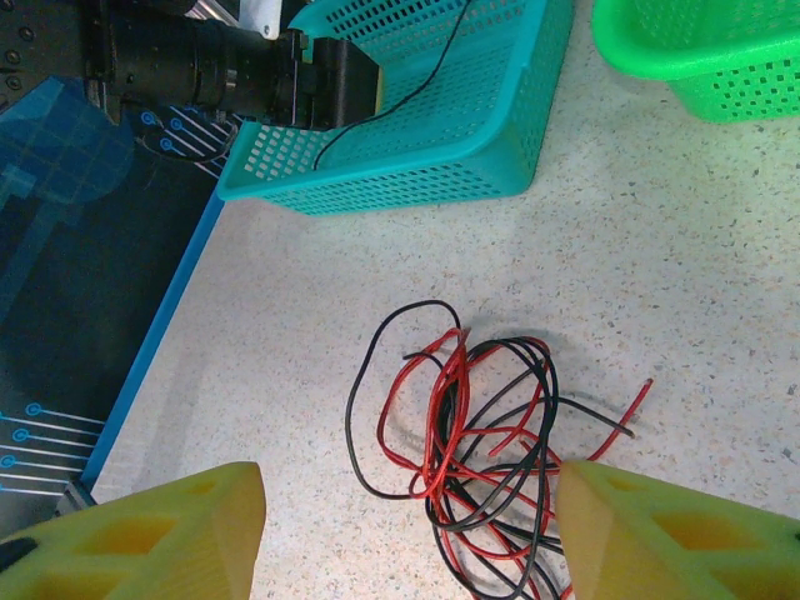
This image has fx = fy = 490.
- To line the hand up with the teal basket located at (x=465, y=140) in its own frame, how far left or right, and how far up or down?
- right 3.7 cm, up 2.9 cm
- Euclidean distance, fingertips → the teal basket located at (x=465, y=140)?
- around 25.7 cm
